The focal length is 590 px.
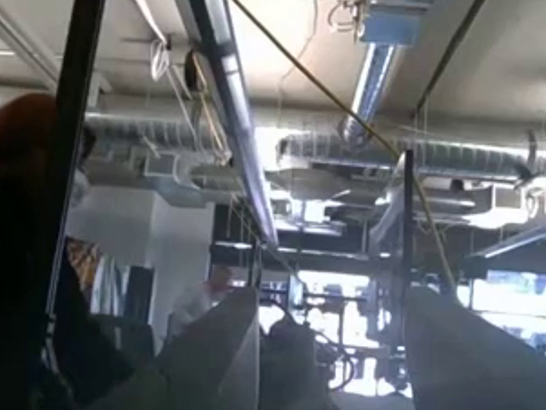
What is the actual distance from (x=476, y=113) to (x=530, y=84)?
1.576 ft

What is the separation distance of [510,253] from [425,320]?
5141 millimetres

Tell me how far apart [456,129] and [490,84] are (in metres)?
0.473

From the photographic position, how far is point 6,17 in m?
3.312

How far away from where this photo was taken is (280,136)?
4.088 meters

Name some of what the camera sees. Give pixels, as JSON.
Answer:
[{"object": "person", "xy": [6, 274]}]

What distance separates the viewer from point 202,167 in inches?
185.47

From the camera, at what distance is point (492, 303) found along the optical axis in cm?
472.6

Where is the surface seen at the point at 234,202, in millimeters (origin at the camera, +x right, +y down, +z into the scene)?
(-307, -22, 4841)

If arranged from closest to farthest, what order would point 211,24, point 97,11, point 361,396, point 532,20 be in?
point 97,11, point 361,396, point 211,24, point 532,20

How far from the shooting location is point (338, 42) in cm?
328.4

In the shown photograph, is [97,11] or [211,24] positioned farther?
[211,24]

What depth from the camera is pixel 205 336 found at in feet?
0.270

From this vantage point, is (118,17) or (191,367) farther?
(118,17)

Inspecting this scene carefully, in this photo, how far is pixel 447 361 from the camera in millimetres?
85

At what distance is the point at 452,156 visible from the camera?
411.1cm

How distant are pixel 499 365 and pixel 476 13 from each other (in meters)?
3.281

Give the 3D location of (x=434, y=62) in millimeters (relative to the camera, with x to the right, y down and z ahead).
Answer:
(972, -855, 3511)
